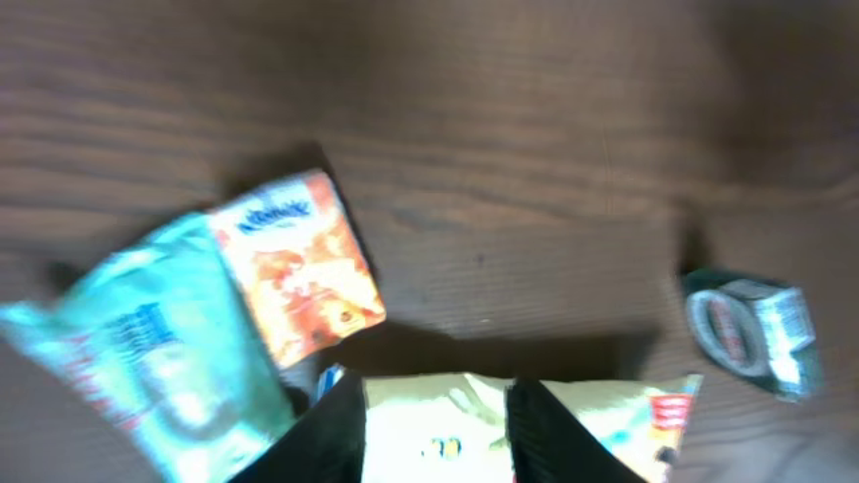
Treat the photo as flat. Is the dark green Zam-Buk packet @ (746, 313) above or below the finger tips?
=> above
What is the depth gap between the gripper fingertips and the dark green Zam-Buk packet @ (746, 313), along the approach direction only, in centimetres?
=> 12.7 cm
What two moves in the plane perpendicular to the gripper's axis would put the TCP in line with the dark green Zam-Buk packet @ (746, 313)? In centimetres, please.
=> right: 17.4 cm, down: 6.8 cm
